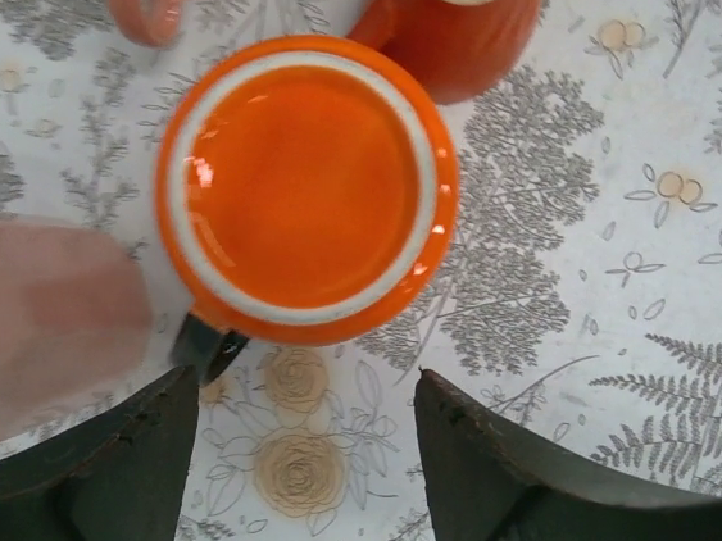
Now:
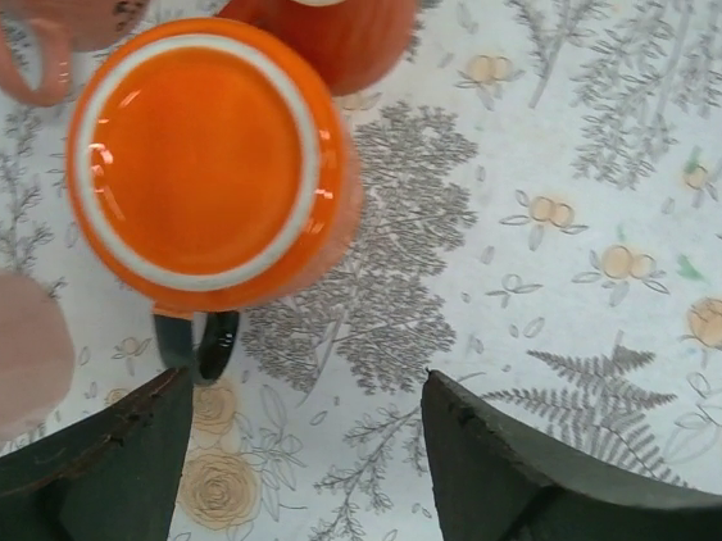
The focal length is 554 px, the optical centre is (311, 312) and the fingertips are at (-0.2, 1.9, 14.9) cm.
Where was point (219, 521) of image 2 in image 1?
[300, 507]
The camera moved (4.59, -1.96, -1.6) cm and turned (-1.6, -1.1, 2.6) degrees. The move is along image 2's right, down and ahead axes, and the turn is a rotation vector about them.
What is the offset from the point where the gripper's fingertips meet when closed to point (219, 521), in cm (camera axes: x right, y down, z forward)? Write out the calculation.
Match in image 1: (300, 507)
Lens distortion: small
With the camera's turn undone = (300, 507) rotated by (1.6, 1.1, -2.6) degrees = (319, 490)
Disparity in x = 319 - 219 = 100 px
Pixels from centre = 319 - 311 = 8 px
Depth = (focal length * move right - pixels from centre * move ahead) / disparity = (554 * 4.59 - 8 * (-1.6)) / 100 = (2542.86 - (-12.8)) / 100 = 2555.66 / 100 = 25.6 cm
Right of the camera = (x - centre x) * depth / focal length = (219 - 311) * 25.6 / 554 = -4.3 cm
Down from the camera = (y - centre y) * depth / focal length = (521 - 312) * 25.6 / 554 = 9.7 cm
From the fingertips = (right, down, depth) - fingertips = (-4.3, 9.7, 25.6) - (-0.2, 1.9, 14.9) = (-4.1, 7.8, 10.7) cm
Between the fingers? no
